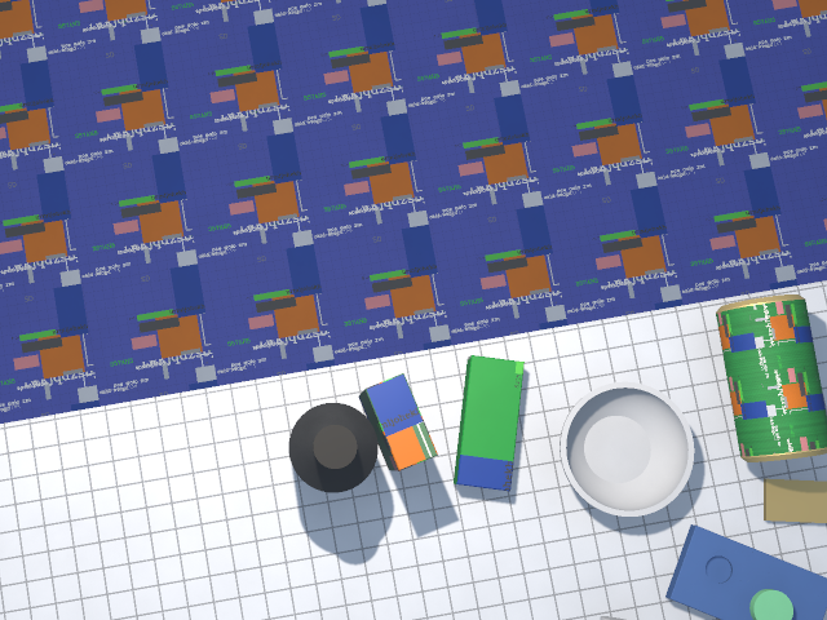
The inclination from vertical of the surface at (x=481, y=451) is 90°.
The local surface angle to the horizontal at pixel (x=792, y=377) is 3°.
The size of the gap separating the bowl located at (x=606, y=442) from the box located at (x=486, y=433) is 3.3 centimeters.
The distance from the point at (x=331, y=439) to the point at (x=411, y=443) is 6.7 centimeters.
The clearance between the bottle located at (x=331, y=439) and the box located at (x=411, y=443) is 0.4 centimeters.
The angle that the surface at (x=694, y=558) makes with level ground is 0°.
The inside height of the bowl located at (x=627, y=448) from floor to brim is 2.8 centimeters.
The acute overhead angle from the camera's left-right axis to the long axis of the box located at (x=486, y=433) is 83°.
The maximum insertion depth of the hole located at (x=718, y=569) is 0.3 centimeters.
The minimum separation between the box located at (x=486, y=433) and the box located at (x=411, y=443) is 2.6 centimeters.
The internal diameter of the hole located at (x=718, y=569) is 2.1 centimeters.
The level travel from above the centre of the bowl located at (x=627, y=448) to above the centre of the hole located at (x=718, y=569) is 11.8 centimeters.
